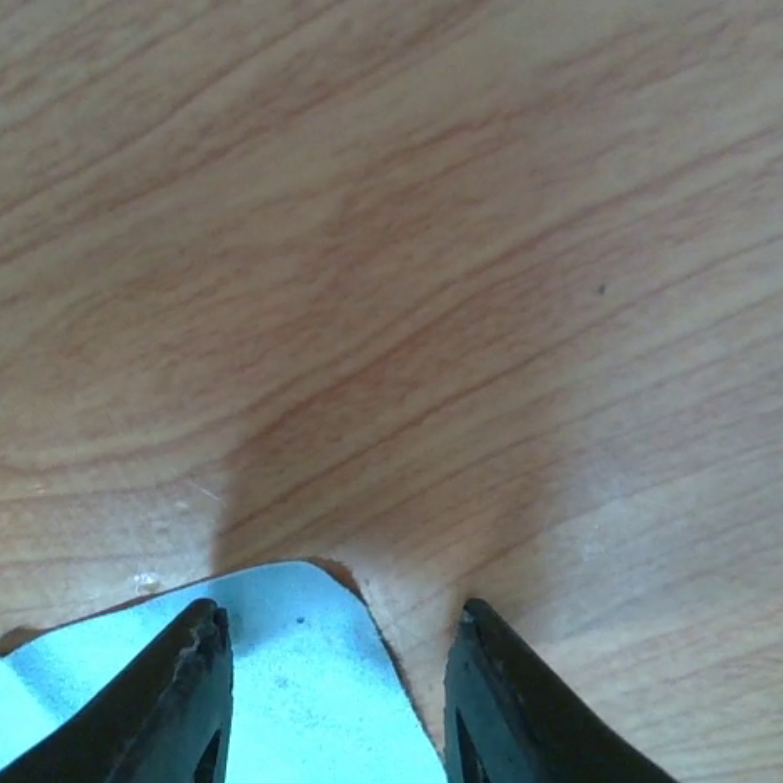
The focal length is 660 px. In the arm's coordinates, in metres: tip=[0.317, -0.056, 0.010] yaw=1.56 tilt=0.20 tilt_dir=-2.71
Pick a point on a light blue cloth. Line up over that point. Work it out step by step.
Light blue cloth: at (326, 730)
Where the gripper would land: (339, 616)
Error right in the image ≈ -0.002 m
Error up in the image ≈ -0.021 m
Image right, in the arm's axes = (cos(yaw), sin(yaw)) = (cos(1.56), sin(1.56)) = (0.011, 1.000)
Image up, in the arm's axes = (-sin(yaw), cos(yaw)) = (-1.000, 0.011)
Move = error right * image right + error up * image up = -0.002 * (0.011, 1.000) + (-0.021) * (-1.000, 0.011) = (0.021, -0.002) m
Goal = tip + move = (0.317, -0.056) + (0.021, -0.002) = (0.338, -0.058) m
Distance to move = sqrt(0.021^2 + (-0.002)^2) = 0.021 m
Lined up already (within 0.02 m)? 0.021 >= 0.02, so no
